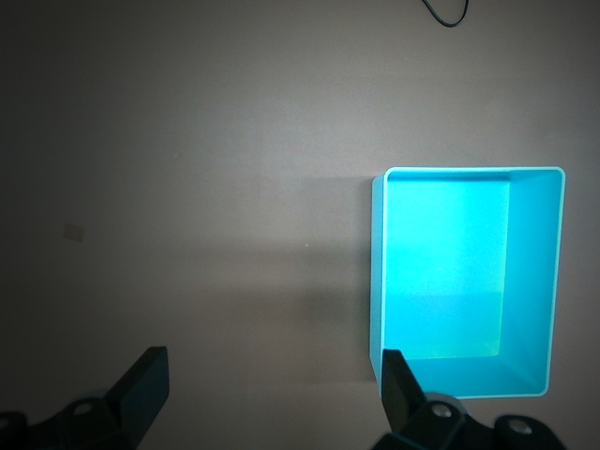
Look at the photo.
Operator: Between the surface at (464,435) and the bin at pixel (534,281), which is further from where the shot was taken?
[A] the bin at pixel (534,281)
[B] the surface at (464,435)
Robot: A
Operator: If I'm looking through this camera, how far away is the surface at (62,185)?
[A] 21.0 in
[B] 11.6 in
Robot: A
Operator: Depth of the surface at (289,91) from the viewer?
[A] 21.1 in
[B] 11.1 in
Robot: A
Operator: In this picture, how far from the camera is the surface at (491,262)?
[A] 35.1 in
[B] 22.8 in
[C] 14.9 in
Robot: B
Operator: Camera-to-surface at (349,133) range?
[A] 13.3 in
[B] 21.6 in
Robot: B
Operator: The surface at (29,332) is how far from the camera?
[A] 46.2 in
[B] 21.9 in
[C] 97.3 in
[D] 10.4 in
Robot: B
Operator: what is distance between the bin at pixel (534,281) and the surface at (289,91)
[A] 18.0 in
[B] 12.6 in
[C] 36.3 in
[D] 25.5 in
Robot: A
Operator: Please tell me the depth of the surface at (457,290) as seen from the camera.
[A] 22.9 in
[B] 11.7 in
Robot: A
